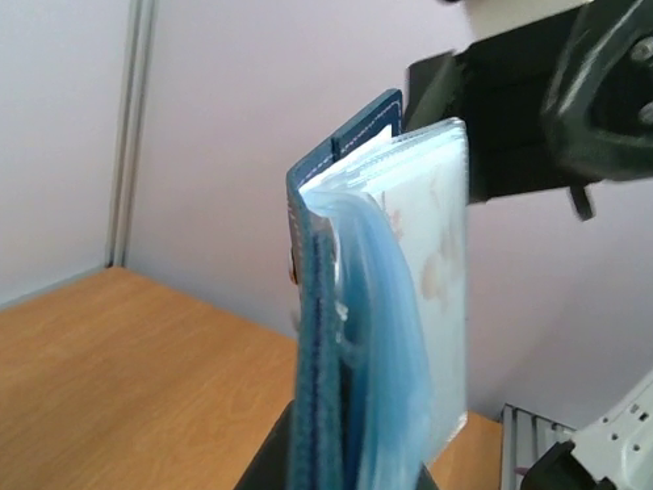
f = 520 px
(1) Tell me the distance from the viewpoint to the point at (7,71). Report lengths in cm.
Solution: 64.5cm
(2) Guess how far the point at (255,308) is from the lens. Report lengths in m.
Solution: 0.872m
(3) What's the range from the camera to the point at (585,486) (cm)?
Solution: 43.5cm
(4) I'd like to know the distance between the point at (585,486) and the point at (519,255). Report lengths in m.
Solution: 0.344m
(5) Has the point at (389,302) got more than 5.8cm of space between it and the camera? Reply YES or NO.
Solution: YES
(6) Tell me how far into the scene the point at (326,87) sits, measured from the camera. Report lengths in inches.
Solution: 29.5in
